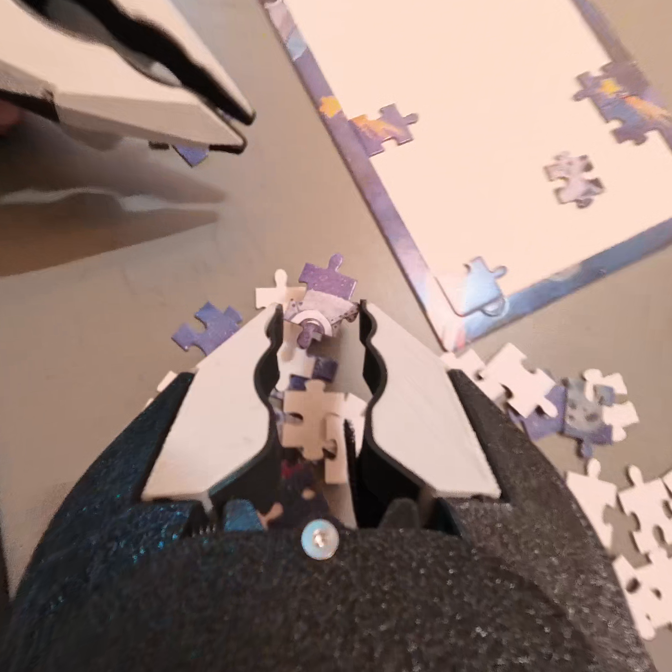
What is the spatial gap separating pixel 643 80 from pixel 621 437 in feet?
0.782

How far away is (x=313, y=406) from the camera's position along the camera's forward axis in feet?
0.537

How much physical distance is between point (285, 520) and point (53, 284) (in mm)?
170

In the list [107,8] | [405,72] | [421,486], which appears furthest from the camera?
[405,72]

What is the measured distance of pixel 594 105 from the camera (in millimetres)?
215

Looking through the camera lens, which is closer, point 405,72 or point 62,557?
point 62,557

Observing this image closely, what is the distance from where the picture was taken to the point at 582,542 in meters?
0.056

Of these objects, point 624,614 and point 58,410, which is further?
point 58,410

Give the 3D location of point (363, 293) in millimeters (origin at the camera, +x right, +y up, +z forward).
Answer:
(15, 24, 178)

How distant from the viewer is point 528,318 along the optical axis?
186mm

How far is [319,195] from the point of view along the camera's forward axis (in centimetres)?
18.5

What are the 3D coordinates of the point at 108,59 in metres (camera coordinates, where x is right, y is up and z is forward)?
(-0.076, 0.092, 0.103)

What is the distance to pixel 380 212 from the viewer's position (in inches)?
7.36

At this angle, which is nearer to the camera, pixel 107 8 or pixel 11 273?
pixel 107 8

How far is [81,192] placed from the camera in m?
0.170

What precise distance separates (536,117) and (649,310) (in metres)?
0.139

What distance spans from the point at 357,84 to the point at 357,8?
0.059 meters

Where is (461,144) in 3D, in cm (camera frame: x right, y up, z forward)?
(7.8, 12.0, 20.1)

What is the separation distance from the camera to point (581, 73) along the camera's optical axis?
21.9 cm

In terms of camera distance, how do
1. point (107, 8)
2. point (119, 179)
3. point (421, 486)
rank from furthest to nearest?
1. point (119, 179)
2. point (107, 8)
3. point (421, 486)

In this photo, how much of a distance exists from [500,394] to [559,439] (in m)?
0.041

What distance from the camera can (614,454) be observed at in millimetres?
178
